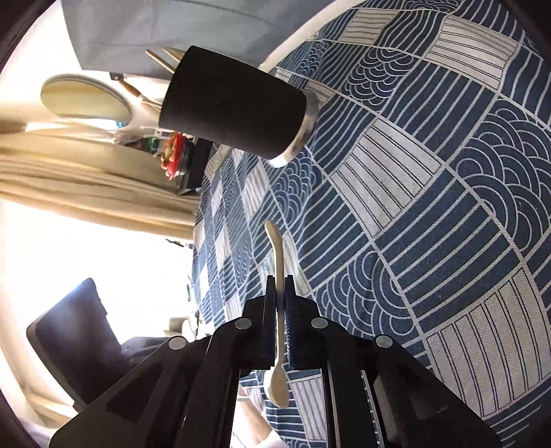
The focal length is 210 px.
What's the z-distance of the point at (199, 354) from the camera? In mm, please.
approximately 68mm
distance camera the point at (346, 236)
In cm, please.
approximately 15.9cm
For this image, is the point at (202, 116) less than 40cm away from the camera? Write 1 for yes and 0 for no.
1
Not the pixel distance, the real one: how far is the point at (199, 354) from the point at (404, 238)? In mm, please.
approximately 129mm
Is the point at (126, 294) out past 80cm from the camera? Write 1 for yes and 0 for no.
1
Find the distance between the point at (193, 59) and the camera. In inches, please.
approximately 5.7in
